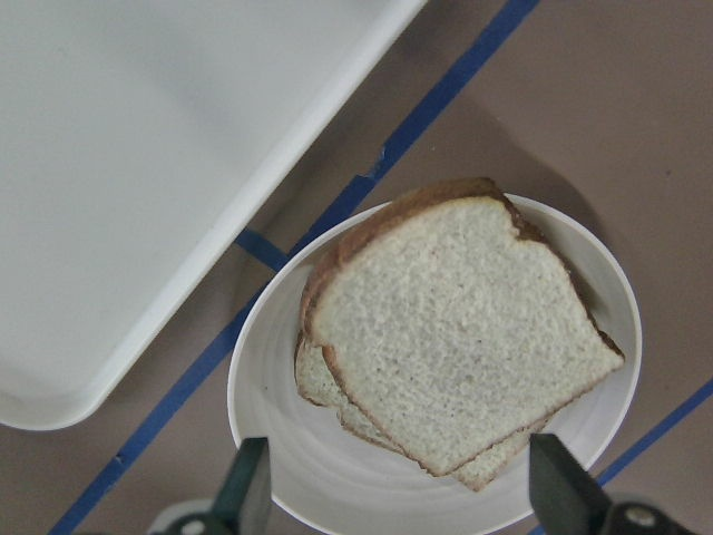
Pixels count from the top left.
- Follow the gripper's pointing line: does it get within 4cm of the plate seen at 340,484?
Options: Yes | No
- No
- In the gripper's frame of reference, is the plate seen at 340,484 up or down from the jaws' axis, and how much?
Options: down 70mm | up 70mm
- down 70mm
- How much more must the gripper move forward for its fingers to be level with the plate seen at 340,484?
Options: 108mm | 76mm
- 108mm
